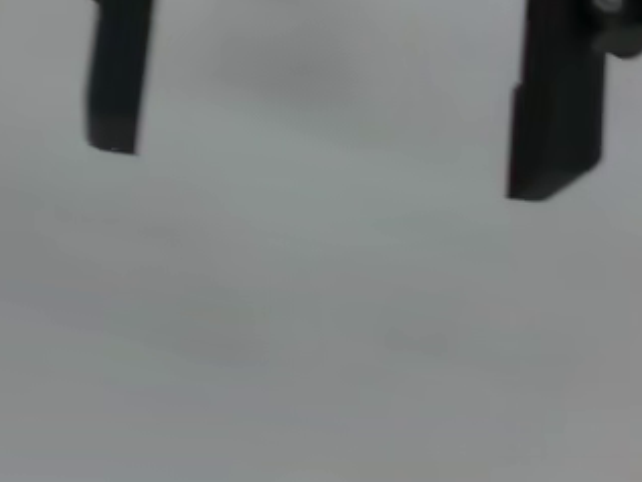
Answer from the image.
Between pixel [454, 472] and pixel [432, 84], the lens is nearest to pixel [454, 472].
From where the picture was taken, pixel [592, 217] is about 27.5 cm away.
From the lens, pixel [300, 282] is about 26.3 cm away.
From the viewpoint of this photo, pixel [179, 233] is 26.6 cm away.
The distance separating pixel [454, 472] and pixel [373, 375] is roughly 2.6 cm.
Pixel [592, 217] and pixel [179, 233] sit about 9.1 cm from each other.
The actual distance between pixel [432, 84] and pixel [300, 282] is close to 5.9 cm.
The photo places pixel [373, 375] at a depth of 25.6 cm.
